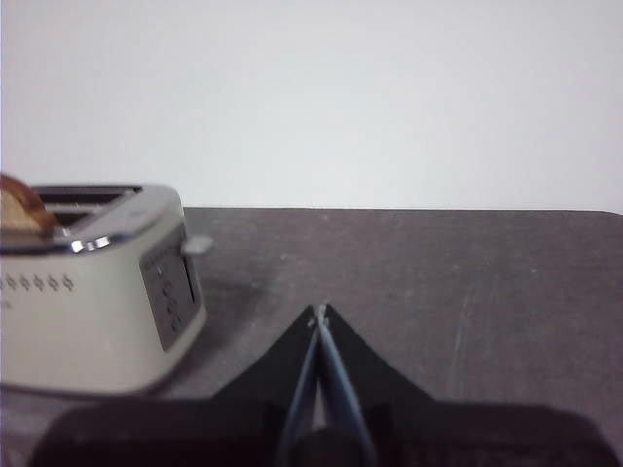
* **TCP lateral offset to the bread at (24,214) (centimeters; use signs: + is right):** -25.2
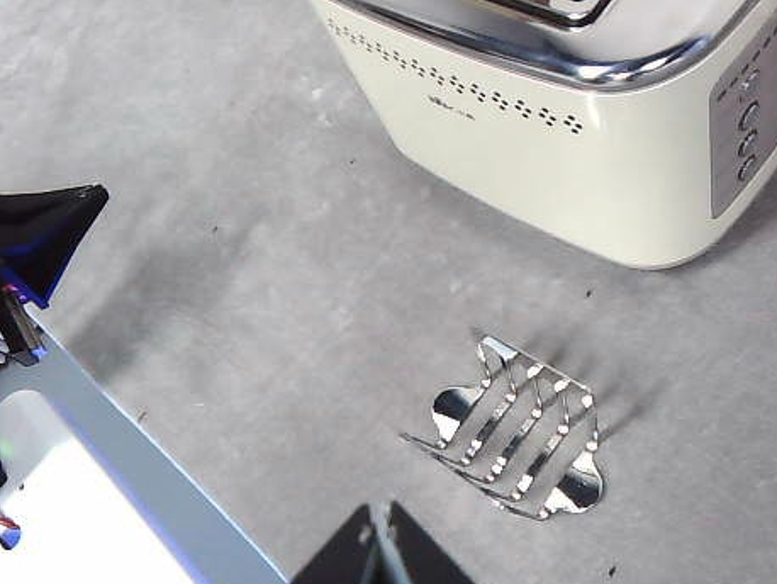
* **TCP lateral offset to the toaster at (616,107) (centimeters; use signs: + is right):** 9.6
